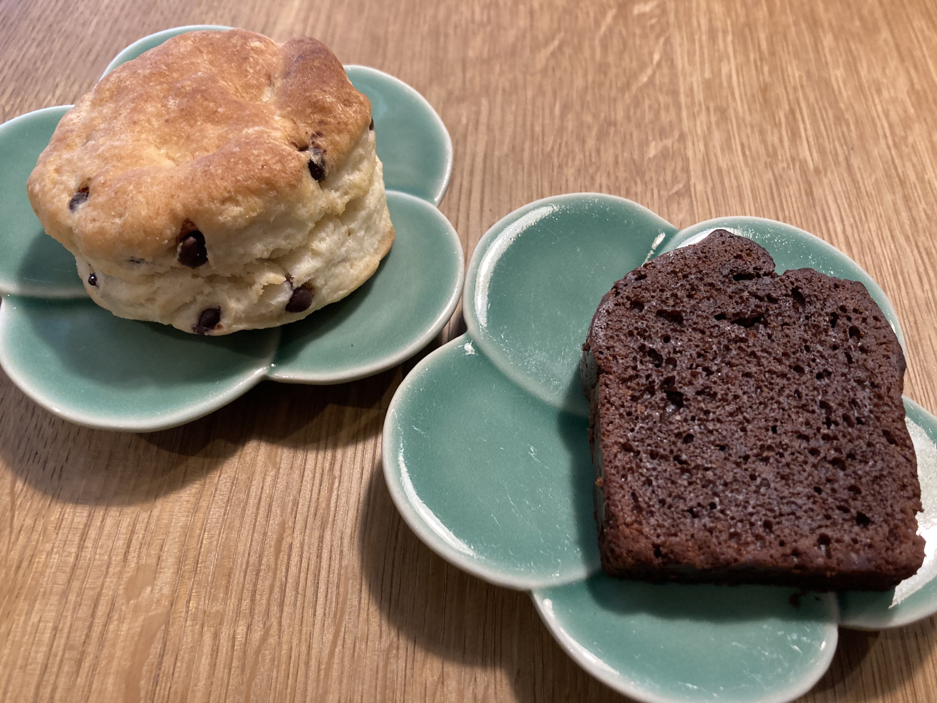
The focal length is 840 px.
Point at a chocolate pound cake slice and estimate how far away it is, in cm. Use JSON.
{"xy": [749, 426], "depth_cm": 16.7}
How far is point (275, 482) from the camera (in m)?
0.185
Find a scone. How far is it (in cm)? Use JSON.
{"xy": [218, 184], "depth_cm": 16.1}
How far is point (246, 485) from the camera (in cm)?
18.4
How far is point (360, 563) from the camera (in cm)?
17.6
